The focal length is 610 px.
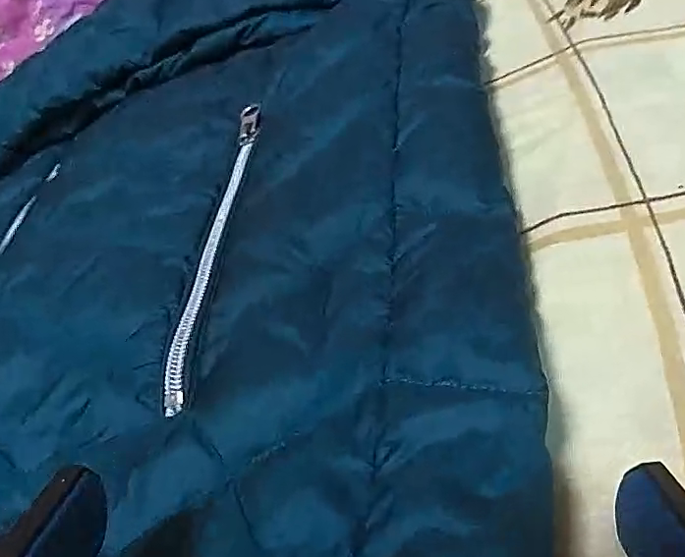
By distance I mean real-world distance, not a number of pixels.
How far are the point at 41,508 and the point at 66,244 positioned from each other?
19.4 cm

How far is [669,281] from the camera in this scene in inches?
5.20

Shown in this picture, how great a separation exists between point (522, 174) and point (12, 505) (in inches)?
7.56

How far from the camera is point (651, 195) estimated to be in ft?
0.498

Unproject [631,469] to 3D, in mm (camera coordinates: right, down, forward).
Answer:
(53, 35, 98)

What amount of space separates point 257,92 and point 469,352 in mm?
203

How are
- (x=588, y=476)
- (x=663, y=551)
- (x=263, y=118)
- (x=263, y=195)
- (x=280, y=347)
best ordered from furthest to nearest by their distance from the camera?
1. (x=263, y=118)
2. (x=263, y=195)
3. (x=280, y=347)
4. (x=588, y=476)
5. (x=663, y=551)

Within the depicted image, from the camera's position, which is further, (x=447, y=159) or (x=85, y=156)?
(x=85, y=156)

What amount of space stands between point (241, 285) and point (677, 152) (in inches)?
5.45

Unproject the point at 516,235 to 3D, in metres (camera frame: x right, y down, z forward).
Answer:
(0.046, -0.012, 0.157)

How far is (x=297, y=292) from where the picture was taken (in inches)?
6.70

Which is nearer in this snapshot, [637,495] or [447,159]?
[637,495]

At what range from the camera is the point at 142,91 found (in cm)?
37.6

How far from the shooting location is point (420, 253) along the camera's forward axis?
0.159m

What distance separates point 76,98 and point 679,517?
42.7 cm

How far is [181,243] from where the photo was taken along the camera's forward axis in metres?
0.219

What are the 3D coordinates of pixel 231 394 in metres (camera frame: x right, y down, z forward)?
(-0.028, 0.029, 0.151)

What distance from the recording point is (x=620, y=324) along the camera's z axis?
131mm

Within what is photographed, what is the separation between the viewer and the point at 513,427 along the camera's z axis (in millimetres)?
117

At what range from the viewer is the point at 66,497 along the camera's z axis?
3.69 inches

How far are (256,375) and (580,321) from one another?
0.267ft

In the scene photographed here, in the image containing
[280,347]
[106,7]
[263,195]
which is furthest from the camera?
[106,7]

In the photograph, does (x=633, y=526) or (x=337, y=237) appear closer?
(x=633, y=526)
